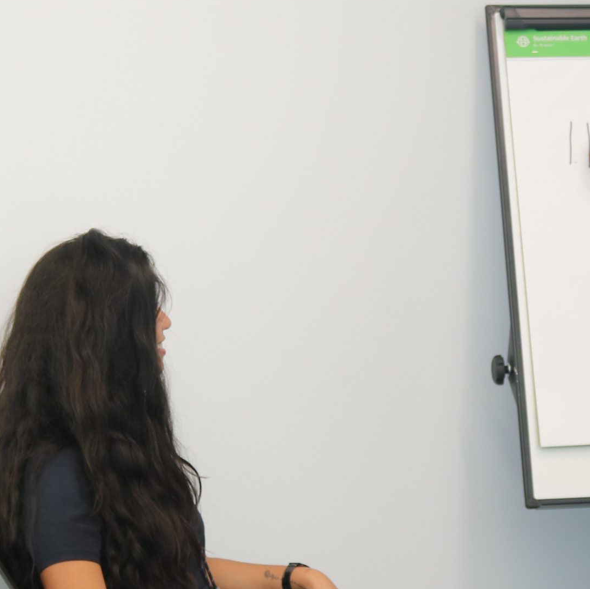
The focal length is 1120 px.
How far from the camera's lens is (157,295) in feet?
6.14

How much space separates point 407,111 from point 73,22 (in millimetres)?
837

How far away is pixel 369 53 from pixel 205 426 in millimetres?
919

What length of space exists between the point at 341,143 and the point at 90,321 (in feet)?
2.88

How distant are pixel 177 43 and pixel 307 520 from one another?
1.03m

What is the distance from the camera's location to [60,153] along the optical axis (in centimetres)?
206

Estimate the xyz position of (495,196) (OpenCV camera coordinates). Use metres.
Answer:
(0.50, -0.24, 2.75)

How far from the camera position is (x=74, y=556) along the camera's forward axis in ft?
5.40

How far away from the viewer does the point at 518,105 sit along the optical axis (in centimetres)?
258

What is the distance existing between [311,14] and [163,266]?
2.16 ft

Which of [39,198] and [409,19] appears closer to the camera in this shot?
[39,198]

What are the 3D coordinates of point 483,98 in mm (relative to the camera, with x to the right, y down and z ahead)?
(462, -481, 2727)

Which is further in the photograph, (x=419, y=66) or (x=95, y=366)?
(x=419, y=66)

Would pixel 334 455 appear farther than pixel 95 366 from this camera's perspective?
Yes

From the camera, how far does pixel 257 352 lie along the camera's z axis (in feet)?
7.65

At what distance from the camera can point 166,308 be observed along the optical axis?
221 centimetres

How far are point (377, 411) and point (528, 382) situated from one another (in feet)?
1.14

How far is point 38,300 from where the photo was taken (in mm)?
1825

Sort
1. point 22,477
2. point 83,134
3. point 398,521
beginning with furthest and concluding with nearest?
point 398,521, point 83,134, point 22,477

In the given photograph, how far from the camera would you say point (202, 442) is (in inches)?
88.9

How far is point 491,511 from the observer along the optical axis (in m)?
2.73

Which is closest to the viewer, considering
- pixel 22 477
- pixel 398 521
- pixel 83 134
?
pixel 22 477

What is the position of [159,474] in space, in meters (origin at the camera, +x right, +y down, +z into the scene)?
(-0.22, 0.29, 1.80)
